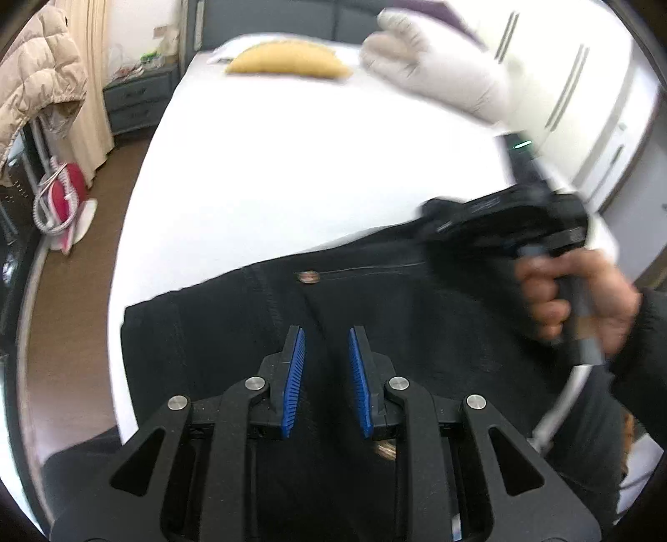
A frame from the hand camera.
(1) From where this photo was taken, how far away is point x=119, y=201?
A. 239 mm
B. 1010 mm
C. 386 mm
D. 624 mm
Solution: B
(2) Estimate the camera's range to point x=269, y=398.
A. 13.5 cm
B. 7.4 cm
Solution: B
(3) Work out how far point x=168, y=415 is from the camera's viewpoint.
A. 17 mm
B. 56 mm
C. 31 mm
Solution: B
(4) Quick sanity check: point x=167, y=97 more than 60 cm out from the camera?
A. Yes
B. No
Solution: A
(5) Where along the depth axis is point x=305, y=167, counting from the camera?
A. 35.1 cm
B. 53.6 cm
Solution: A
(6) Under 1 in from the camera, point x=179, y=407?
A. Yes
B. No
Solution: B
